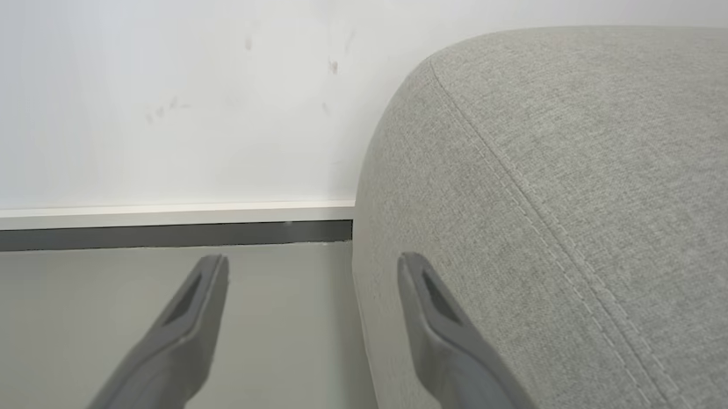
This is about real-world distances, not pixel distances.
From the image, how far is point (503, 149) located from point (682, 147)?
0.233 feet

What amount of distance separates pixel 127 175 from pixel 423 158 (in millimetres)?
408

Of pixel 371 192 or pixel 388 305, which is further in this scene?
pixel 371 192

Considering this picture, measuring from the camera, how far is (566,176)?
0.191 metres

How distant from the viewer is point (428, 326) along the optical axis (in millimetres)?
87

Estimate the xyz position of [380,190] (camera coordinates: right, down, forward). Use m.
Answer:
(0.012, -0.010, 0.321)

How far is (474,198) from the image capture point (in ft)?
0.710

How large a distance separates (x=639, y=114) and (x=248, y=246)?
48.9cm

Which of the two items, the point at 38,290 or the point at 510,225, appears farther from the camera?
the point at 38,290

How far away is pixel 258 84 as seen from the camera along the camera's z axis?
47.5 centimetres

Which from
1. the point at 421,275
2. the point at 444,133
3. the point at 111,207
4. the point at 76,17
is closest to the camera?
the point at 421,275

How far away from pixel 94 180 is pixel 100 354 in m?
0.213

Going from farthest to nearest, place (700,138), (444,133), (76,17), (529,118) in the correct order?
(76,17), (444,133), (529,118), (700,138)

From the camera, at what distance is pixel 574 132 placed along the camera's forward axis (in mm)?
208

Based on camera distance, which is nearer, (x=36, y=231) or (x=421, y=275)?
(x=421, y=275)

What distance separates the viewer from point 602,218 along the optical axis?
0.170 meters

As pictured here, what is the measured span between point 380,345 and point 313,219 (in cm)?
30.4

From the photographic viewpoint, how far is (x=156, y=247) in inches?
22.76

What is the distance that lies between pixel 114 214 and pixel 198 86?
0.208 m

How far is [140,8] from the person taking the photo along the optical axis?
41.7cm

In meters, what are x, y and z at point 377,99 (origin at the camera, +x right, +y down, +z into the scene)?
(0.015, -0.117, 0.502)

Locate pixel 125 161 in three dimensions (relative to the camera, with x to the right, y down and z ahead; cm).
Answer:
(-28.6, -5.3, 50.6)

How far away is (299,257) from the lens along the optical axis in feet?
1.921
